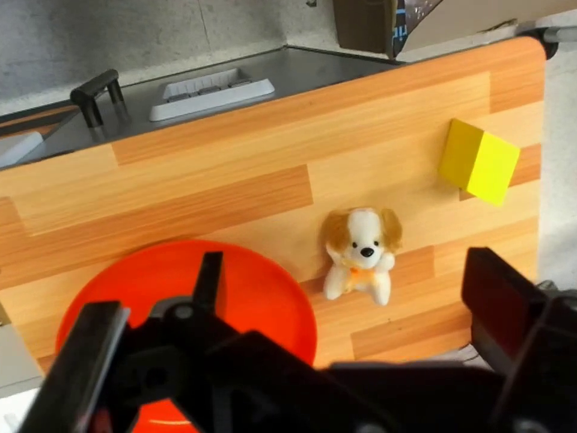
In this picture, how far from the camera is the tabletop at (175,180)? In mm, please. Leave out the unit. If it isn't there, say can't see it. 282
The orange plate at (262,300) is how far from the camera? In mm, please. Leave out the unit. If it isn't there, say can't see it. 322
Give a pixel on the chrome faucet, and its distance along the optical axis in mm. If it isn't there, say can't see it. can't see it
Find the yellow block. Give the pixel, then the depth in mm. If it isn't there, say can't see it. (478,163), 280 millimeters
